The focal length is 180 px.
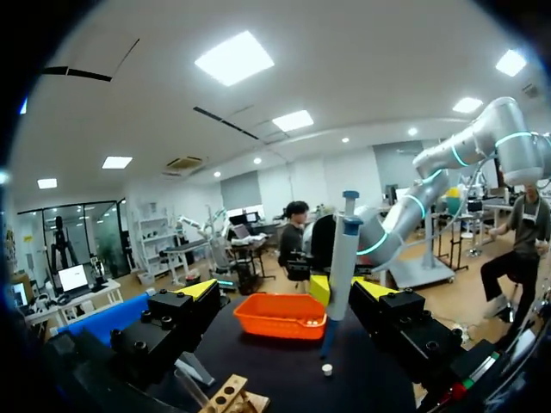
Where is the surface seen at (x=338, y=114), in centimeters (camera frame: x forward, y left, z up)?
(283.5, -97.8, 181.4)

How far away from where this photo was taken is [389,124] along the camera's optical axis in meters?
3.048

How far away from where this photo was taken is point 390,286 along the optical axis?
1.904 metres

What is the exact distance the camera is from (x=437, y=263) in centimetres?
174.6

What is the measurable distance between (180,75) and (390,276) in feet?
11.411

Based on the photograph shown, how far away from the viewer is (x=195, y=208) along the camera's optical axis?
17.634ft

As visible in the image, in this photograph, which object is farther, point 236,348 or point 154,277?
point 154,277

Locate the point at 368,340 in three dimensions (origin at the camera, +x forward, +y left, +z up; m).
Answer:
(0.383, -0.236, -0.349)

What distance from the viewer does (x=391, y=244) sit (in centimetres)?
39.8

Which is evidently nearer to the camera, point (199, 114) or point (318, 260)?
point (318, 260)

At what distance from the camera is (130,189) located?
3.373 meters

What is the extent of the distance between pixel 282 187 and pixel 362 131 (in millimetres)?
2951

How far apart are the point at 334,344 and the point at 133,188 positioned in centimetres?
511.7

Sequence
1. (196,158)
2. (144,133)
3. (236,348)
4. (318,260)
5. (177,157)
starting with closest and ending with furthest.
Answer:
1. (318,260)
2. (236,348)
3. (144,133)
4. (177,157)
5. (196,158)

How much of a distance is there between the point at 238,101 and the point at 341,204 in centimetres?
395.2

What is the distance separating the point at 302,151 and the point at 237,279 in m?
3.542

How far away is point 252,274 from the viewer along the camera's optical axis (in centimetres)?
293.8

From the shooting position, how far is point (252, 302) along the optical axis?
623 mm

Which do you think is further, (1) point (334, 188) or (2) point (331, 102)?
(1) point (334, 188)

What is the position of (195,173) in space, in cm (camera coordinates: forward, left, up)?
(445.3, 239.5, 114.2)

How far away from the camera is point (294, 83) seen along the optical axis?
181.7 cm

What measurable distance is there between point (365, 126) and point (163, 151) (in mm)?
4008

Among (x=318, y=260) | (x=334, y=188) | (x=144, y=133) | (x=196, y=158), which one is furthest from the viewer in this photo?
(x=334, y=188)
